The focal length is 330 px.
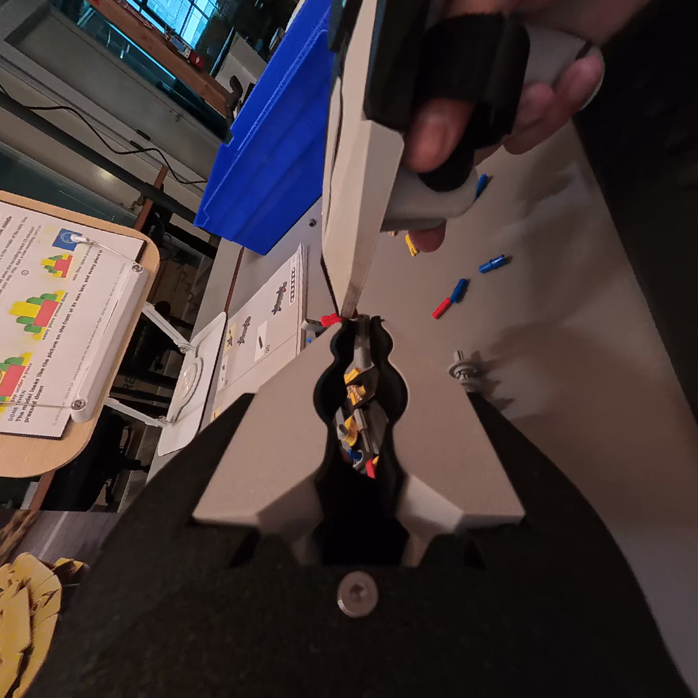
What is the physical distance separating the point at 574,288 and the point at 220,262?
0.711 m

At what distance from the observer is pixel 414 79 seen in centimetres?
10.2

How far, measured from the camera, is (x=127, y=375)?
1.927 metres

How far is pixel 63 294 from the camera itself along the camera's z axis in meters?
0.432

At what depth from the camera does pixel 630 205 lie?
0.137 m

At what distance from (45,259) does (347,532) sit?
0.508 m

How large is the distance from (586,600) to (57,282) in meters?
0.568

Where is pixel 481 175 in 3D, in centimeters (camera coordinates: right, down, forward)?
(9.1, -11.7, 22.7)

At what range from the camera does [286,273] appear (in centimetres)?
42.5

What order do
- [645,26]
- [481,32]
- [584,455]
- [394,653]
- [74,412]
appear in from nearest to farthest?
[394,653]
[481,32]
[584,455]
[645,26]
[74,412]

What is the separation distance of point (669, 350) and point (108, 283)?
0.553 metres

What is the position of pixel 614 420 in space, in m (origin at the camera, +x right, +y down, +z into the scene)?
(0.106, 0.029, 0.125)

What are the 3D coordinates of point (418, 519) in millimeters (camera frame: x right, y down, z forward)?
(15, 36, 67)

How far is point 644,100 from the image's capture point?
0.146 metres

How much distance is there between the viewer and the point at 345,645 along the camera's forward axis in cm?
4.3

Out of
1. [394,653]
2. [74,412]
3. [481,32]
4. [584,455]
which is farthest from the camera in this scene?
[74,412]

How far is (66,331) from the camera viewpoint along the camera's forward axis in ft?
1.358

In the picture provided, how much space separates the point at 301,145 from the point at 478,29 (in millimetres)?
330

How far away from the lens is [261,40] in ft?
16.495

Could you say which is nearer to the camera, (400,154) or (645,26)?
(400,154)

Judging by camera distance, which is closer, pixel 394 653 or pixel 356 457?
pixel 394 653

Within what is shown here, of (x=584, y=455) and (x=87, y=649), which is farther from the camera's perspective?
(x=584, y=455)

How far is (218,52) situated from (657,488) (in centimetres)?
654.9
